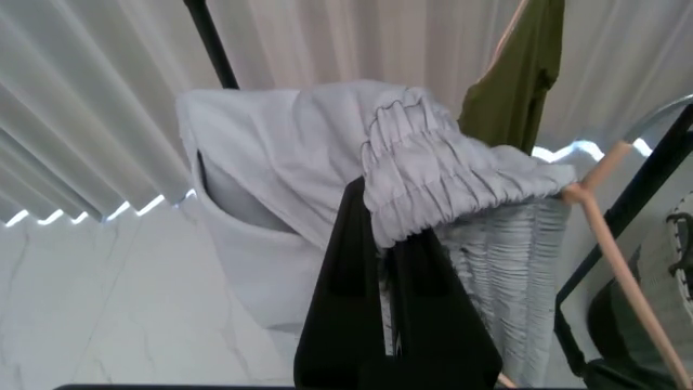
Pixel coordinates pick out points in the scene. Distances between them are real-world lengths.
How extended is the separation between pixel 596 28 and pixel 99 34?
157.1 cm

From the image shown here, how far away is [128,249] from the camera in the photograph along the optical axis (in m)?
1.550

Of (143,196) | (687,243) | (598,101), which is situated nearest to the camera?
(687,243)

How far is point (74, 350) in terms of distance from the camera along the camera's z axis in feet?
4.256

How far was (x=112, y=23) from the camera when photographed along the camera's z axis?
105.8cm

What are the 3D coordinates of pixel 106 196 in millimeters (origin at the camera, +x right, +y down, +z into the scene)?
(-1103, 1, 1622)

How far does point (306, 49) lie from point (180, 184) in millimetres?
897

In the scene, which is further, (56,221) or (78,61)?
(56,221)

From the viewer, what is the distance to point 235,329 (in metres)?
1.265

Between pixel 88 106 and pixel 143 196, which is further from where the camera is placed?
pixel 143 196

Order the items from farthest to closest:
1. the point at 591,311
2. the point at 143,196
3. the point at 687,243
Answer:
the point at 143,196, the point at 591,311, the point at 687,243

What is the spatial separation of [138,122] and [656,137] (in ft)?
6.959

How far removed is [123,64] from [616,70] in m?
1.711

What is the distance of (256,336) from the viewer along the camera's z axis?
4.060 ft

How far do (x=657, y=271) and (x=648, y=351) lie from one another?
0.202 meters

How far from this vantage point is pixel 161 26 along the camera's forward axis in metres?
1.076

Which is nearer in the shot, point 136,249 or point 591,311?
point 591,311

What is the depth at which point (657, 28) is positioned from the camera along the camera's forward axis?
1126mm

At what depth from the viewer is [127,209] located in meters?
1.692

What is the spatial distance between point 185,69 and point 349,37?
0.572 meters

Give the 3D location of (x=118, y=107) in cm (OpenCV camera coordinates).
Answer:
(-82.6, -32.5, 127.7)

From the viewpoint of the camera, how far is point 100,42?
108.9 cm

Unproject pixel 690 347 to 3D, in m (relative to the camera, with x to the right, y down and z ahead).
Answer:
(0.666, 0.290, 0.670)
